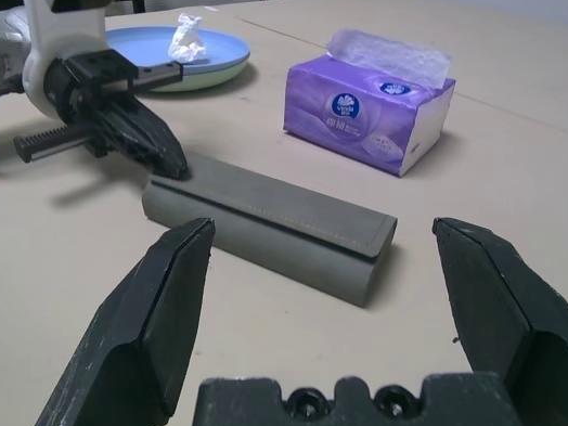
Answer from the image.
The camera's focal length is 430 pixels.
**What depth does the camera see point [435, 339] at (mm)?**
220mm

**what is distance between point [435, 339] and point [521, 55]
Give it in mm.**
664mm

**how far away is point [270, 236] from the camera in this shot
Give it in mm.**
244mm

